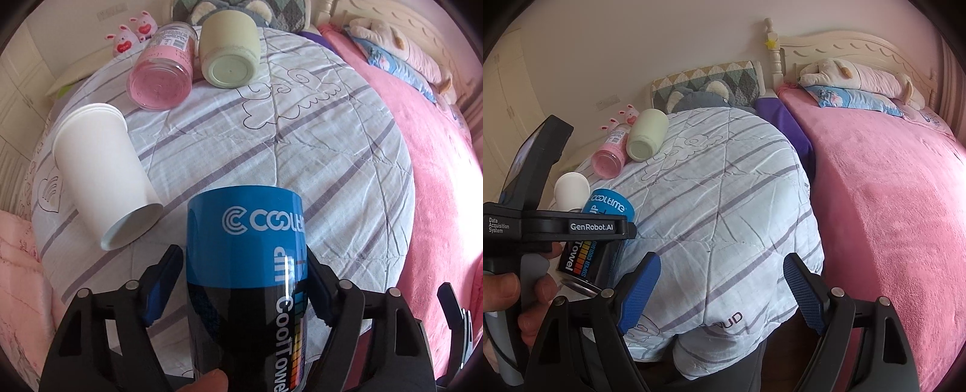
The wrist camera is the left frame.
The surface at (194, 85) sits 18.3 cm from the camera.
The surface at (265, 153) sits 15.3 cm from the camera.
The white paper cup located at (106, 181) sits 8.9 cm from the camera.
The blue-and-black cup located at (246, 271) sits 6.7 cm from the camera.
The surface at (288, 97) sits 18.0 cm from the camera.
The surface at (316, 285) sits 7.9 cm from the camera.
